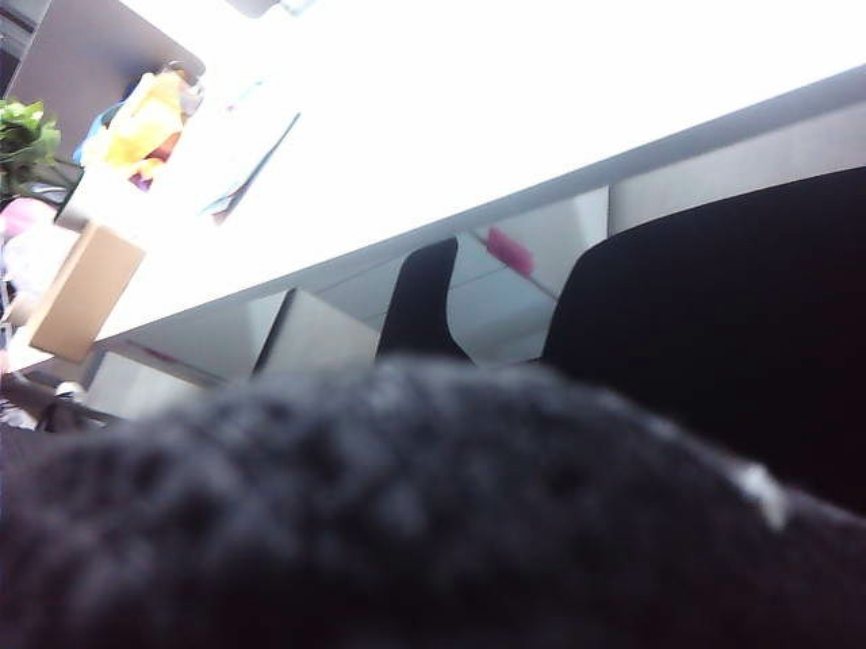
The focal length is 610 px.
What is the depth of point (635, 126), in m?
0.363
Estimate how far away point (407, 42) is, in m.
0.700
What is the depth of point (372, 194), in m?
0.581
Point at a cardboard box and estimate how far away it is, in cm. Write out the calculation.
Location: (81, 290)
Edges: (49, 353), (116, 236)
Span in pixels = √((116 - 49)² + (353 - 236)²) = 135 px
Real span ≈ 26.1 cm
Distance from the camera = focal length × real span / span in pixels = 610 × 26.1 / 135 = 117.9 cm
